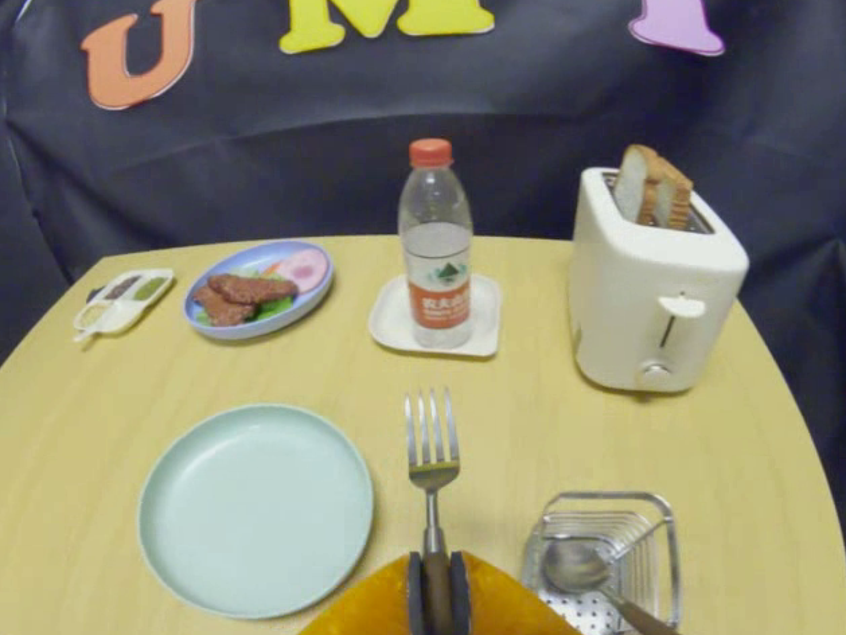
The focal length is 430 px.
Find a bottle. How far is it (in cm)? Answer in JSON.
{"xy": [433, 198], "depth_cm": 32.0}
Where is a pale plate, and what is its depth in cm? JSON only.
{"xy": [253, 505], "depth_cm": 32.0}
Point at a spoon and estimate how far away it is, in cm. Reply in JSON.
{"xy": [576, 572], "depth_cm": 25.8}
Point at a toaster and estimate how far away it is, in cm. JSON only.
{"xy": [654, 276], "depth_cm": 29.3}
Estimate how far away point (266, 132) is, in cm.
60.0
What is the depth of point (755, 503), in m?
0.292
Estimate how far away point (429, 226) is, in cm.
33.6
